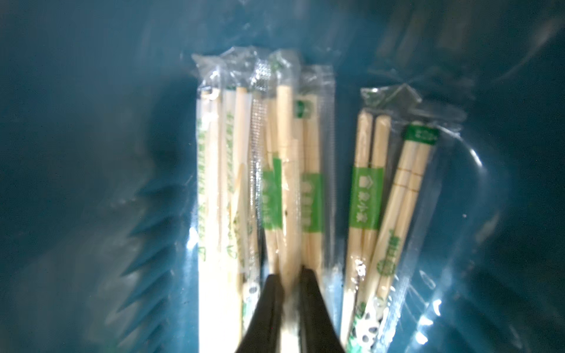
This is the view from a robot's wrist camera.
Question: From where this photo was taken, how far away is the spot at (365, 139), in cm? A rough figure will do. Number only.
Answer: 9

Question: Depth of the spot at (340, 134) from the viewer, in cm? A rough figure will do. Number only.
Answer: 9

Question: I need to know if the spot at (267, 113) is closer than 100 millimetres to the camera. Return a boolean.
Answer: true

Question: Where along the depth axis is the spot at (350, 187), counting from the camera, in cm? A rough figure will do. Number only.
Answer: 9

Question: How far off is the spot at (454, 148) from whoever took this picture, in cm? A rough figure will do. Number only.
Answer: 9

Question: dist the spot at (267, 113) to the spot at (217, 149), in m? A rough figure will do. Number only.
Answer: 0.03

